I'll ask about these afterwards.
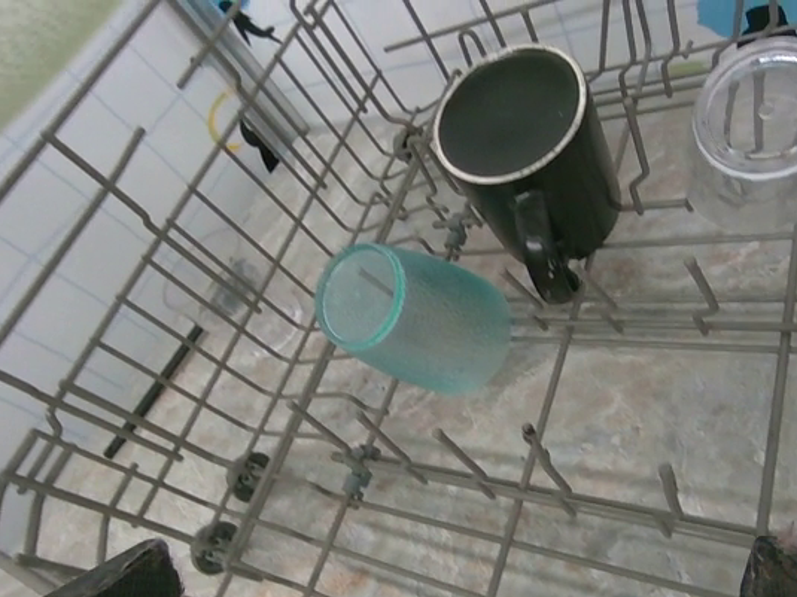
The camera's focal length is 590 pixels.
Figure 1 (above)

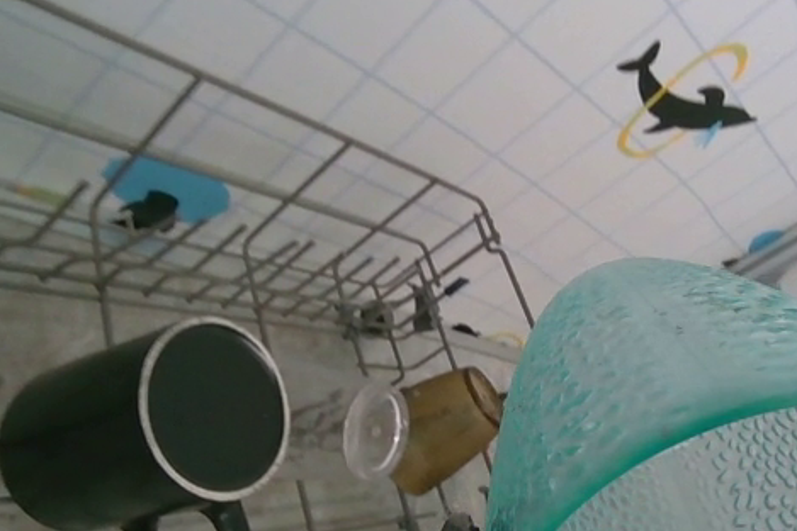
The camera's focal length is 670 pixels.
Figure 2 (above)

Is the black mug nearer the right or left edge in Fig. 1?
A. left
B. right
B

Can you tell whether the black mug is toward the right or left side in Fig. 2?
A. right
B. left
B

